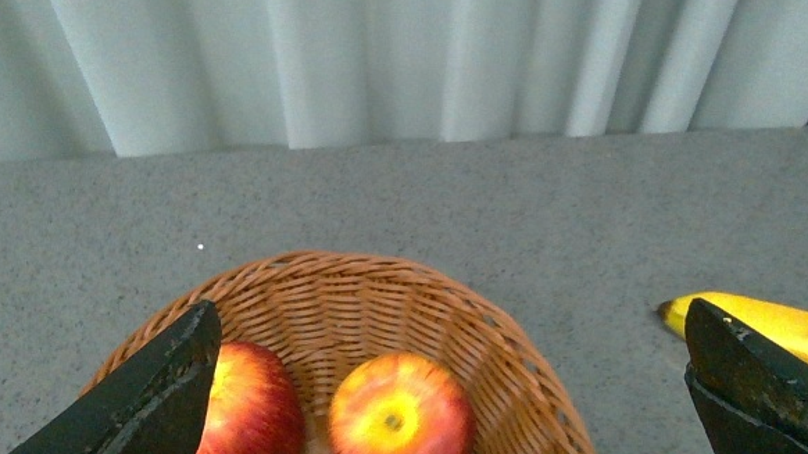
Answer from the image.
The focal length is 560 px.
sideways move needed to align with the apple at (401,426)? A rough figure will do. Use a full sentence.
With respect to the gripper tips, the lateral displacement of the apple at (401,426) is 5 mm left.

What's the approach distance from the fingertips to the apple at (401,426)? A rough figure will do. Use a full sentence.
The remaining forward travel before the fingers are even with the apple at (401,426) is 81 mm.

